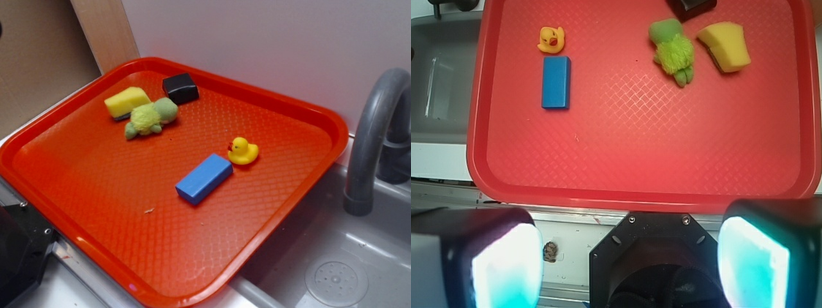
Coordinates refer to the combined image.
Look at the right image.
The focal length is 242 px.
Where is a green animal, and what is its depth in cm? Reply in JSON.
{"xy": [673, 49], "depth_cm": 26.2}
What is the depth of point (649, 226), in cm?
26.8
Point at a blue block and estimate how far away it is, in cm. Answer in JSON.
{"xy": [557, 82], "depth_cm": 28.1}
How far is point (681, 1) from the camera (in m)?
0.279
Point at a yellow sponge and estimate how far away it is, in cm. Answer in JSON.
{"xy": [726, 46], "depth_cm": 26.2}
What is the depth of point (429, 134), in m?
0.305
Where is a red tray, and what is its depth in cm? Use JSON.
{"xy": [641, 168], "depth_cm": 28.4}
